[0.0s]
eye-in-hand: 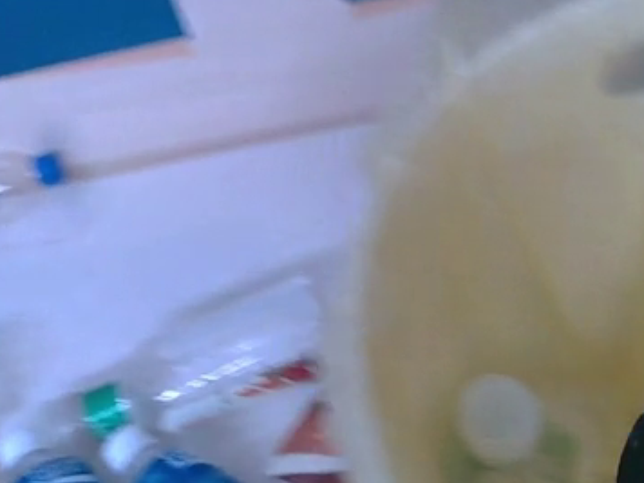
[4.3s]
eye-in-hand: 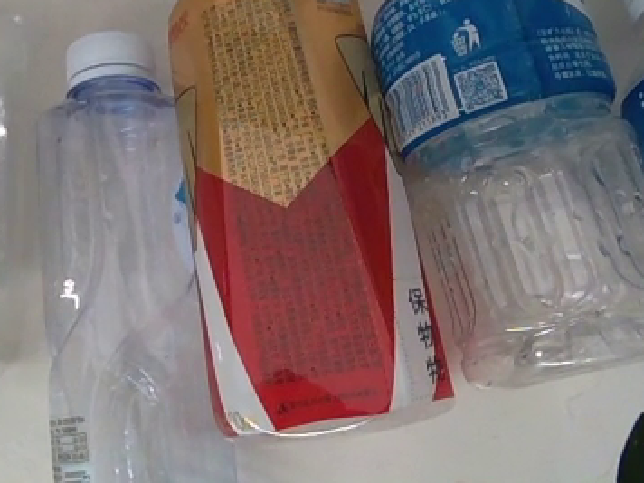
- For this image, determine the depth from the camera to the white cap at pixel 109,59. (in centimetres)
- 23.6 centimeters
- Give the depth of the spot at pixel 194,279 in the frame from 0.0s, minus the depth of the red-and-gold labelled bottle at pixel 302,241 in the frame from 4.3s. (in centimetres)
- 38.1 centimeters
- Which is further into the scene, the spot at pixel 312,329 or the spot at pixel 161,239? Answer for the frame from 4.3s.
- The spot at pixel 161,239
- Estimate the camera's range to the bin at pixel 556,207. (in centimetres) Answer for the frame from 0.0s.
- 30.8 centimeters
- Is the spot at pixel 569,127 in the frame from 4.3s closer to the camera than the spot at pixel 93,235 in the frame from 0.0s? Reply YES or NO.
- YES
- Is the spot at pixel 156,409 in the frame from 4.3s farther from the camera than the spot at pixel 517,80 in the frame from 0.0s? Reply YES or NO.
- NO
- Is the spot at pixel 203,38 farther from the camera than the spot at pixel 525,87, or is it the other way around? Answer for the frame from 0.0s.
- The spot at pixel 203,38
